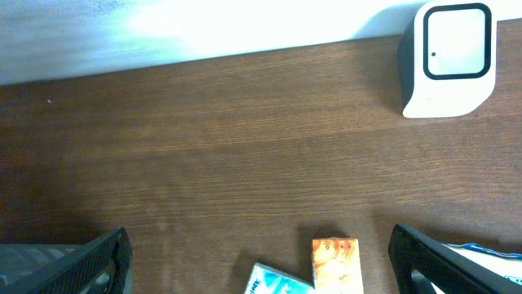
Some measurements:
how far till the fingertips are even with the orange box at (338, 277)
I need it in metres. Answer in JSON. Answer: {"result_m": 0.133}
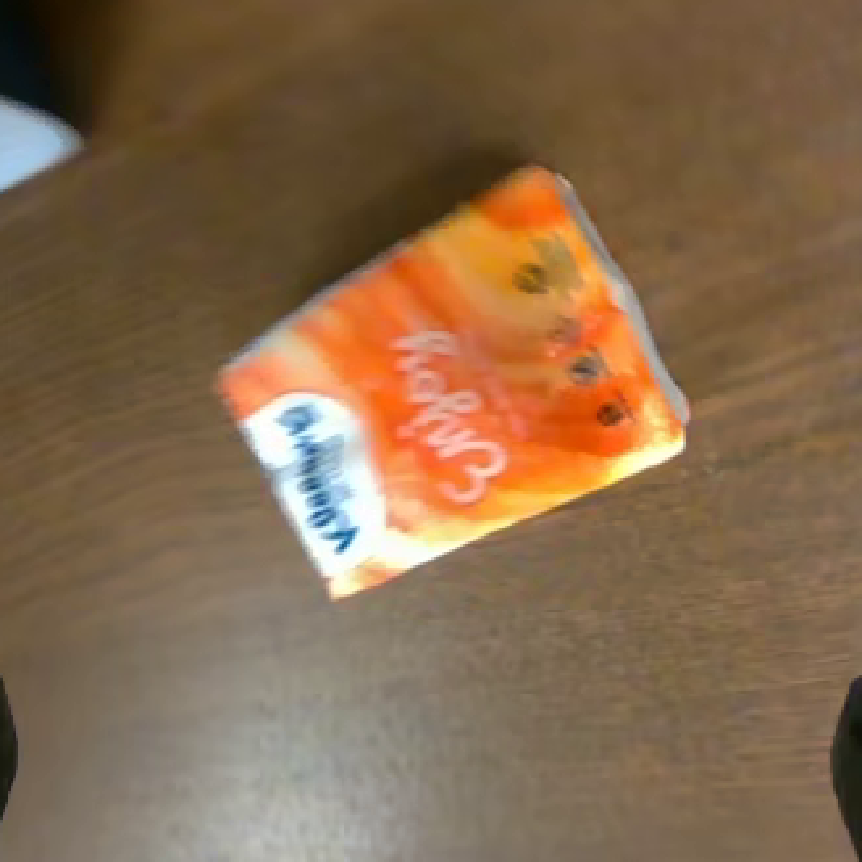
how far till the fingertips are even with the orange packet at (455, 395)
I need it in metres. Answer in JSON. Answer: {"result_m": 0.065}
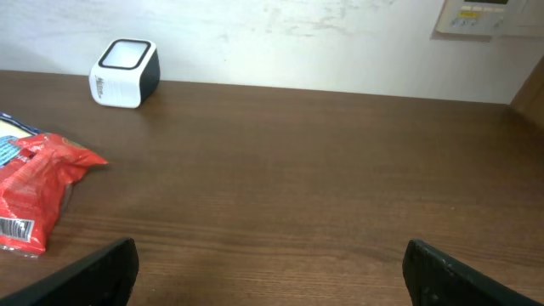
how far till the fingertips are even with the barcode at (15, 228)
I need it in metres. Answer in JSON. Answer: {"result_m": 0.124}
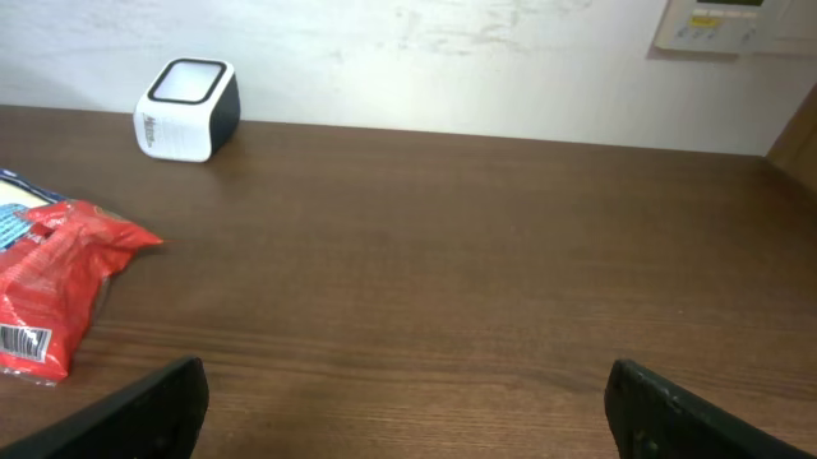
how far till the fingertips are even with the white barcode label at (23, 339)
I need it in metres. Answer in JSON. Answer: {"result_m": 0.125}
